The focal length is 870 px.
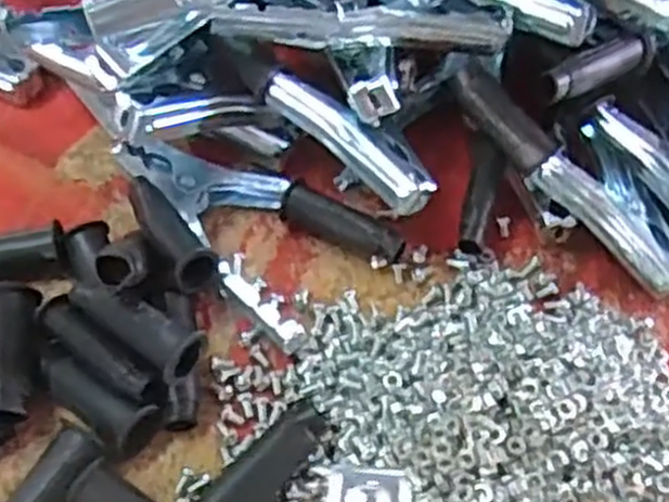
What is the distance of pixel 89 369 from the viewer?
14.19 inches

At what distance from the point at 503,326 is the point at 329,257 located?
0.09 m

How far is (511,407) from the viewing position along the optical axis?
36.3 centimetres

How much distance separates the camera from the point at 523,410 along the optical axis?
363mm

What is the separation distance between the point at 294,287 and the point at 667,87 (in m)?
0.22

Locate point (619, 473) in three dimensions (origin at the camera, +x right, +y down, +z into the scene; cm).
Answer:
(11.9, 9.3, 36.1)

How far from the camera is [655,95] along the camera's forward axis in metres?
0.46

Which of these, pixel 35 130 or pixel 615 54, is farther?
pixel 35 130

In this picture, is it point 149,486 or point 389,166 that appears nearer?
point 149,486

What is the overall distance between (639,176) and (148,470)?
0.27m

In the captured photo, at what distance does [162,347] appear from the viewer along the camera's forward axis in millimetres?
354

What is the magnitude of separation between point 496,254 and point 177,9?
0.19 m

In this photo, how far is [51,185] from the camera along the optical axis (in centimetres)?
43.5

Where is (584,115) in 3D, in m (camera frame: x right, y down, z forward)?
(0.124, -0.067, 0.430)

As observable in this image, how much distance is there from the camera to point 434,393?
36.8 cm

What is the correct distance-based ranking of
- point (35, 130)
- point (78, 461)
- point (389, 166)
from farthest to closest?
point (35, 130) > point (389, 166) > point (78, 461)

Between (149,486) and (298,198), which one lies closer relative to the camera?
(149,486)

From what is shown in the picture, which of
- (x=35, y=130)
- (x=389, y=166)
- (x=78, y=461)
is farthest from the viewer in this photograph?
(x=35, y=130)

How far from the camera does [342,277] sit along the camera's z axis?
1.373 ft

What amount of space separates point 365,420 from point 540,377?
0.08m

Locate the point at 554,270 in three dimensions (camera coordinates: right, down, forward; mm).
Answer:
(110, 10, 432)

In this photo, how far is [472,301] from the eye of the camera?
40.8 cm

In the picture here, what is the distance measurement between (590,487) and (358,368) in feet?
0.35
